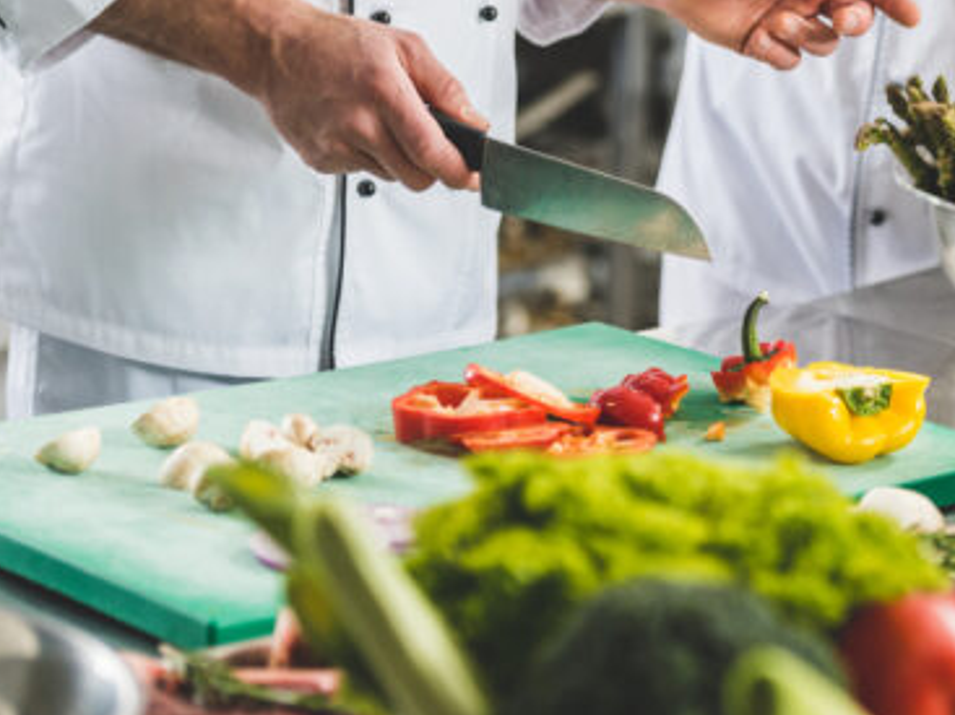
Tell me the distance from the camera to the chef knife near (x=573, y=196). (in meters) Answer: 1.77
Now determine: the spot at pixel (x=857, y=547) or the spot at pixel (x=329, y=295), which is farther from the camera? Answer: spot at pixel (x=329, y=295)
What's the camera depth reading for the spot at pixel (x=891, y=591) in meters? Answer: 1.21
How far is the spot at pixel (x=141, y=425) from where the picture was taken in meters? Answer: 1.66
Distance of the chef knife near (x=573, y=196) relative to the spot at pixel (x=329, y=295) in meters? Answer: 0.31
